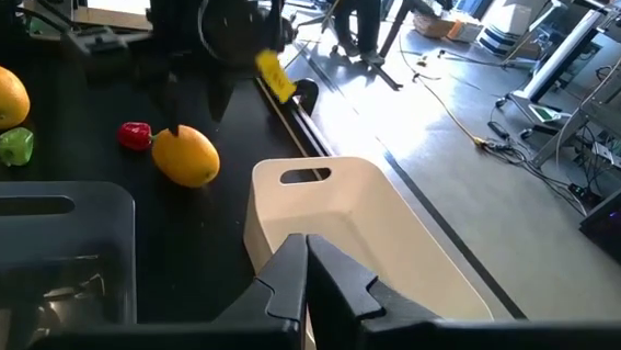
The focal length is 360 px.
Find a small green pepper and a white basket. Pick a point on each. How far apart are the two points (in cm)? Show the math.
Small green pepper: pixel (15, 139), depth ≈ 32.9 cm
White basket: pixel (349, 207), depth ≈ 39.3 cm
Difference in the image plane ≈ 33.1 cm
Depth difference = 39.3 − 32.9 = 6.4 cm
Total distance = √(difference in the image plane² + depth difference²) = √(33.1² + 6.4²) = 33.7 cm
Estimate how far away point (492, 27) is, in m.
4.213
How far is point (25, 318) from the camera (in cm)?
24.8
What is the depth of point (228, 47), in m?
0.242
